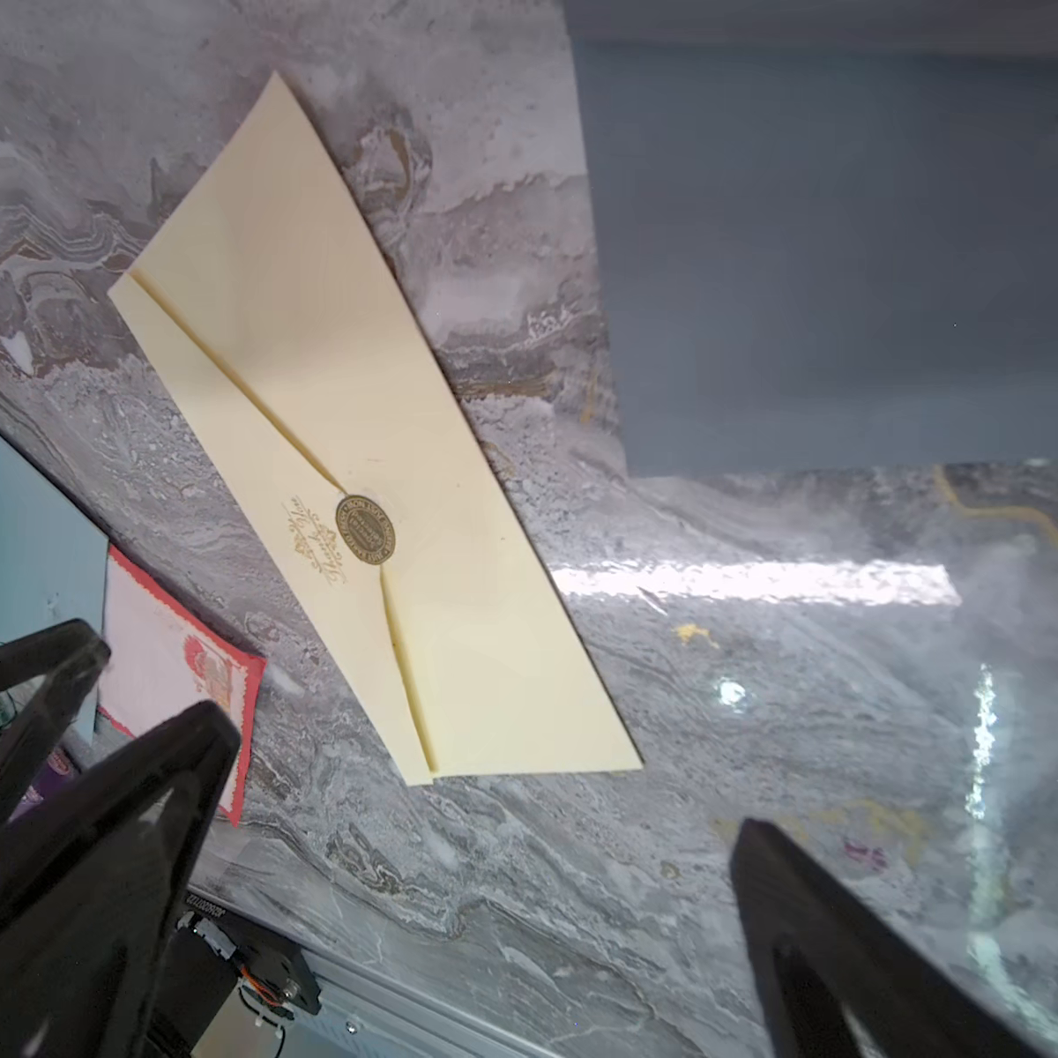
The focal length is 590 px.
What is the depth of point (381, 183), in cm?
15.6
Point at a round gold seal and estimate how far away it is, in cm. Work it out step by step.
Pixel: (368, 531)
Opposite edges: (339, 503), (391, 555)
Size in the image = √((391 − 339)² + (555 − 503)²) = 74 px
Actual size ≈ 2.5 cm
Distance from the camera = focal length × actual size ÷ size in the image = 590 × 2.5 ÷ 74 = 19.9 cm
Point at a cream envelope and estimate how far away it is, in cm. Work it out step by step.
Pixel: (262, 306)
Opposite edges: (197, 184), (514, 772)
Size in the image = √((514 − 197)² + (772 − 184)²) = 668 px
Actual size ≈ 22.1 cm
Distance from the camera = focal length × actual size ÷ size in the image = 590 × 22.1 ÷ 668 = 19.5 cm
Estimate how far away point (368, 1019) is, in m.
0.42
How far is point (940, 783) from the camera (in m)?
0.15
